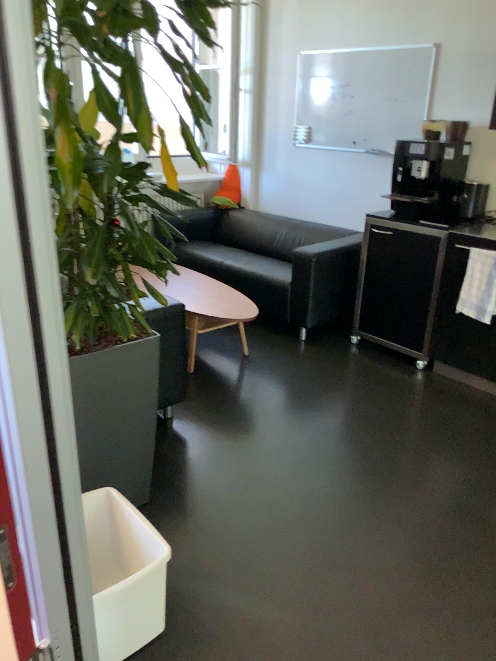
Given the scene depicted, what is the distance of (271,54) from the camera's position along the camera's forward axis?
4.54 m

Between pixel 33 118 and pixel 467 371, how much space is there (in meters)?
3.05

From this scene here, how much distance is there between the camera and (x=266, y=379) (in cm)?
328

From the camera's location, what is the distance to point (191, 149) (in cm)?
177

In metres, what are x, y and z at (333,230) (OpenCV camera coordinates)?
(0.71, -0.77, 4.47)

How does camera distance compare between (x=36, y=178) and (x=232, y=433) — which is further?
(x=232, y=433)

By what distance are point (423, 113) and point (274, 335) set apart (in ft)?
5.94

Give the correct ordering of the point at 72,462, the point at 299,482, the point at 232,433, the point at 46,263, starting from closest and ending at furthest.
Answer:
1. the point at 46,263
2. the point at 72,462
3. the point at 299,482
4. the point at 232,433

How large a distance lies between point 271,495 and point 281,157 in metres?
3.27

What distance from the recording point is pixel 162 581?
1.68m

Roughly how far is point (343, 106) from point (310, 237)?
3.36 feet

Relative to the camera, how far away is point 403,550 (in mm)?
2020

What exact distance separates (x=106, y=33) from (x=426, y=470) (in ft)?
7.02

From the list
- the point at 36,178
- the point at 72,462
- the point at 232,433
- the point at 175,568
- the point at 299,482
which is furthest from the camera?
the point at 232,433

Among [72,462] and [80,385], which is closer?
[72,462]

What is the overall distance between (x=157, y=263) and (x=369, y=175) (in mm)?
2762

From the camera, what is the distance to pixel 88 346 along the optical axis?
1.86 m

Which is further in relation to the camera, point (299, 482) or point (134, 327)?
point (299, 482)

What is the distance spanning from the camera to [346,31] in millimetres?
4008

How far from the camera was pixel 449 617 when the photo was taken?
5.79 feet

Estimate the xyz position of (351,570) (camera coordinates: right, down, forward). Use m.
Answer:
(0.37, 0.87, 1.92)

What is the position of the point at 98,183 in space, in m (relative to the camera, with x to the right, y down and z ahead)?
(-0.47, -0.44, 1.71)

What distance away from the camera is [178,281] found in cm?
364
